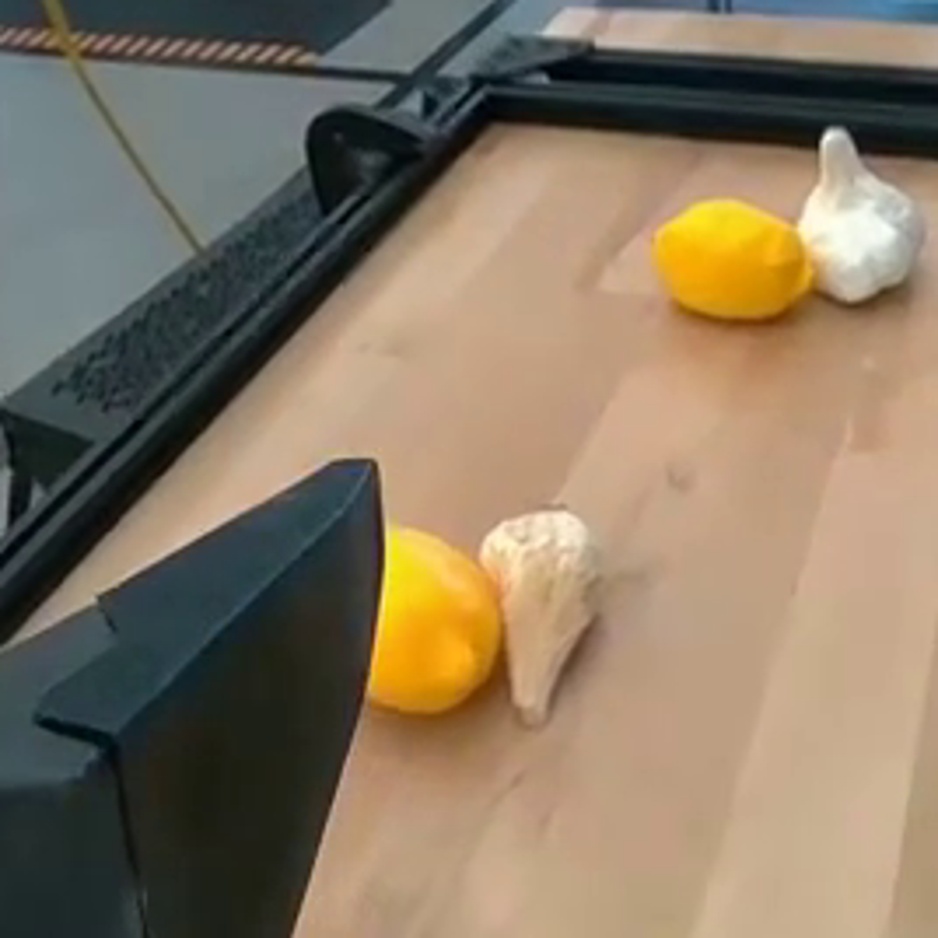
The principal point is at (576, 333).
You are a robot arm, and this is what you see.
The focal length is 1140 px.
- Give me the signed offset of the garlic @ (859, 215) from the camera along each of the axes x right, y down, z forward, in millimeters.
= (122, -51, 488)
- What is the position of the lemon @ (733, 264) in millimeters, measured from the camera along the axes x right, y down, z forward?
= (66, -29, 480)
